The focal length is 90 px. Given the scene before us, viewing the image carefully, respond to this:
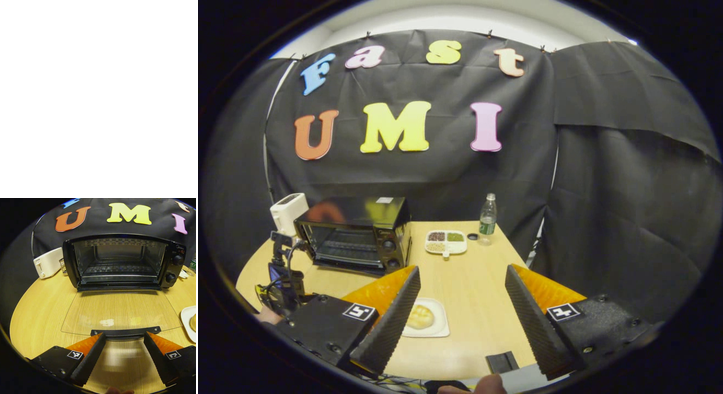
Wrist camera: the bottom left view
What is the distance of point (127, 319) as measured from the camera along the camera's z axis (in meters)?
0.182

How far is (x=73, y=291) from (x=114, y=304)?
159mm

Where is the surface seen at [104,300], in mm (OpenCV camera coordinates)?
(17, 15, 241)

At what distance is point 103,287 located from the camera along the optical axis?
0.246 m

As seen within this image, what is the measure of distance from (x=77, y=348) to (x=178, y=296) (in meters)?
0.312

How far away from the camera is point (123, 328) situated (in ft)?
0.550

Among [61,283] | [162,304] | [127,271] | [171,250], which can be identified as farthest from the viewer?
[61,283]

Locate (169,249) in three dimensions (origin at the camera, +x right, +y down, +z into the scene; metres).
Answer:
(0.154, -0.135, 0.126)

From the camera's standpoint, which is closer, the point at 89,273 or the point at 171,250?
the point at 171,250

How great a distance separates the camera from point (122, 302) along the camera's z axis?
22.4cm

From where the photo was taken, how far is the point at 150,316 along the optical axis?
174 mm

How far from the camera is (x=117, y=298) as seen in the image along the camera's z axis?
0.238 m

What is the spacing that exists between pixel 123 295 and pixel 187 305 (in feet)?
0.700

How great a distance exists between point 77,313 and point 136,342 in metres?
0.162

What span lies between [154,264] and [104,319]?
0.232 m

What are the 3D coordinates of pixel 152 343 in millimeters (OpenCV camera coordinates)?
(66, 75, 82)

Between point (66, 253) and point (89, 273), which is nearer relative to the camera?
point (66, 253)

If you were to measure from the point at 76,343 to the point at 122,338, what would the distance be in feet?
0.294

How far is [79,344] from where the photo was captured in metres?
0.104

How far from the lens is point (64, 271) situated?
396 millimetres

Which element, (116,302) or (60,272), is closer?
(116,302)

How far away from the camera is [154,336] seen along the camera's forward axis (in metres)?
0.099

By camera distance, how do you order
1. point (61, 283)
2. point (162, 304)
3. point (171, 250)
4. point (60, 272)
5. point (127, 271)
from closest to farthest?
1. point (171, 250)
2. point (162, 304)
3. point (127, 271)
4. point (61, 283)
5. point (60, 272)
